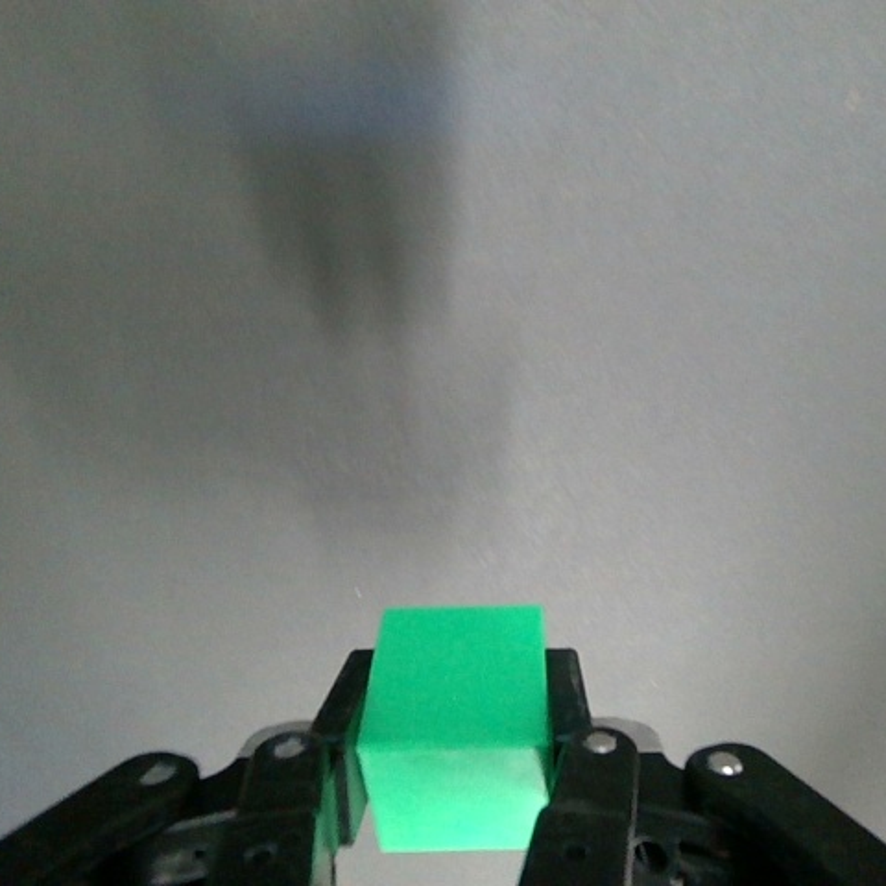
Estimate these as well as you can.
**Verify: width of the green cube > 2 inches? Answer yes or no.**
no

